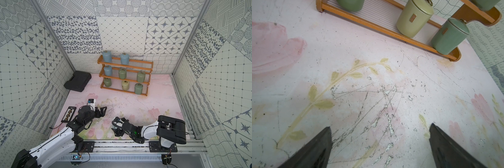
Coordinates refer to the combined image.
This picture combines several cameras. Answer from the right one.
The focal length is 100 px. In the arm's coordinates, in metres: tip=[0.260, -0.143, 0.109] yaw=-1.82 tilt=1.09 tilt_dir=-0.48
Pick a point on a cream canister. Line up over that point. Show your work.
Cream canister: at (412, 17)
Where the gripper would land: (358, 138)
Offset right in the picture ≈ 0.101 m
Offset up in the picture ≈ 0.270 m
Picture right, in the arm's axes = (cos(yaw), sin(yaw)) = (cos(-1.82), sin(-1.82)) = (-0.247, -0.969)
Picture up, in the arm's axes = (-sin(yaw), cos(yaw)) = (0.969, -0.247)
Move = offset right × picture right + offset up × picture up = 0.101 × (-0.247, -0.969) + 0.270 × (0.969, -0.247) = (0.237, -0.165) m
New position = tip + move = (0.260, -0.143) + (0.237, -0.165) = (0.497, -0.308) m
Distance to move = √(0.237² + (-0.165)²) = 0.289 m
Lined up already (within 0.02 m)? 0.289 ≥ 0.02, so no
